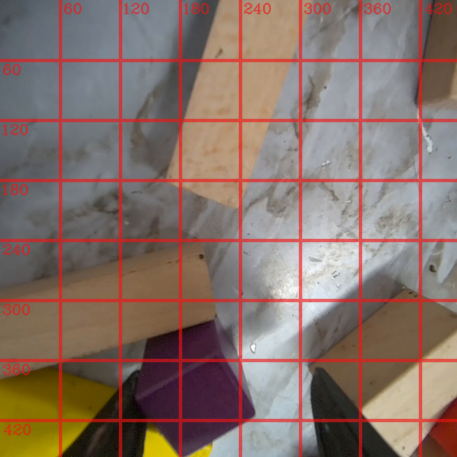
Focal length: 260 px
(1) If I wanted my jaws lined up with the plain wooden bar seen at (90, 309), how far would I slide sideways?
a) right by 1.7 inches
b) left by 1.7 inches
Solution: b)
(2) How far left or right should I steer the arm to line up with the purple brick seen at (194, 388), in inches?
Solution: Left by 0.4 inches.
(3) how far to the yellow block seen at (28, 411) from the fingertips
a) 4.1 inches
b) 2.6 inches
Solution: b)
